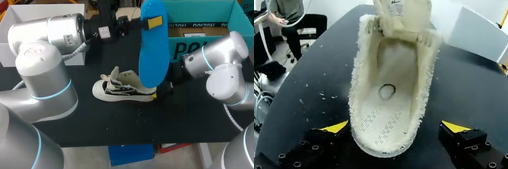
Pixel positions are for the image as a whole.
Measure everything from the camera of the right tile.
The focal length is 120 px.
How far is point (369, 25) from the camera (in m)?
0.121
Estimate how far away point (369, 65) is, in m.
0.156
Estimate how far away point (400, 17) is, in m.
0.172
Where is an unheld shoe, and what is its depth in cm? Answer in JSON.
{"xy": [393, 61], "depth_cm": 21.5}
